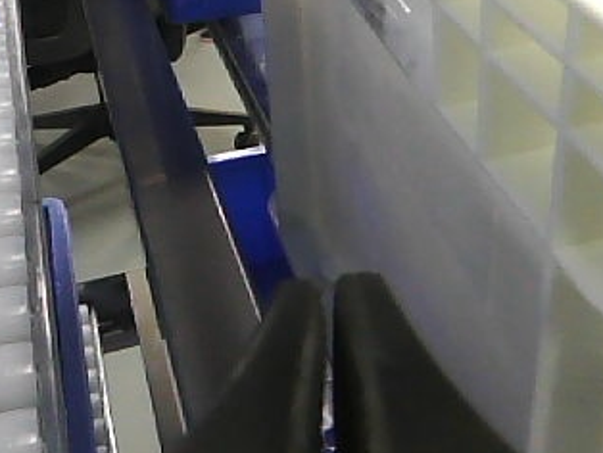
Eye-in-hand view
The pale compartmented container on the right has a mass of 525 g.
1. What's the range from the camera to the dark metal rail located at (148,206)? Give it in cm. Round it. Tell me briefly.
Somewhere near 43 centimeters.
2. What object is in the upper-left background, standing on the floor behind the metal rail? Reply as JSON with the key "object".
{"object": "office chair"}
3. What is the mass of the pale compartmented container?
525 g
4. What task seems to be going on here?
Possibly handling a divided container
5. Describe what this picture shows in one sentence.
A close-up wrist-camera view shows dark gripper fingers beside a translucent white divided container, with a dark metal rail, blue parts, rows of rollers and the base of an office chair beyond.
